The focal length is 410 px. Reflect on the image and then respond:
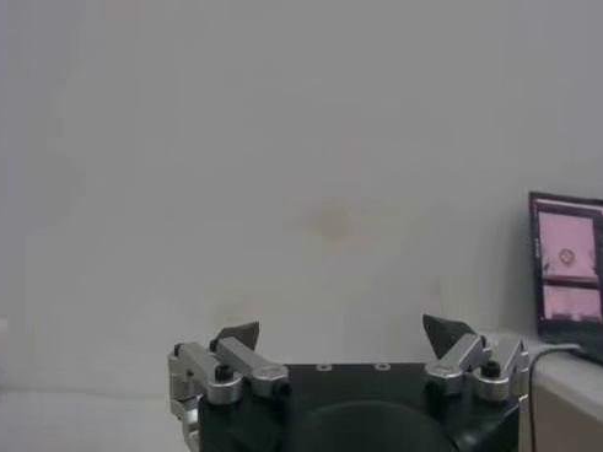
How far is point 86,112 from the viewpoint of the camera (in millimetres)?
674

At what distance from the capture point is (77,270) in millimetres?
668

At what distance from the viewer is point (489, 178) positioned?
71.8 cm

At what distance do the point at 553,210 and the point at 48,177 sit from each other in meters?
0.843

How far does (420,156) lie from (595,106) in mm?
361

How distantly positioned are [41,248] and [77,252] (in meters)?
0.055

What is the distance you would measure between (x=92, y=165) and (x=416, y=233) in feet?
1.806

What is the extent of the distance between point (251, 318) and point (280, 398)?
55.1 cm

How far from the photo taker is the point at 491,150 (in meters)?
0.719

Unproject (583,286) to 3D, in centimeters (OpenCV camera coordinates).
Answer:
(47.3, 10.2, 64.8)

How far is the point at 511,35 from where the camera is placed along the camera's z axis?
0.729 m

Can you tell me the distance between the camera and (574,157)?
0.730 metres

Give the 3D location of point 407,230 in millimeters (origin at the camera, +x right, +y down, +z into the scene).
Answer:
(186, 8, 706)

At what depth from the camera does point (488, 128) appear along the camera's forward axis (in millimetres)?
720

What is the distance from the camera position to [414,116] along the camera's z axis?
0.712m

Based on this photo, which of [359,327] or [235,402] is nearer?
[235,402]

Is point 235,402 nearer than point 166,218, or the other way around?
point 235,402

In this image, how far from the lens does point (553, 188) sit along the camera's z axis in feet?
2.382

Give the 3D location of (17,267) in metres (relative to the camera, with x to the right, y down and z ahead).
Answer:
(-0.443, 0.065, 0.661)

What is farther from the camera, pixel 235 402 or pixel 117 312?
pixel 117 312
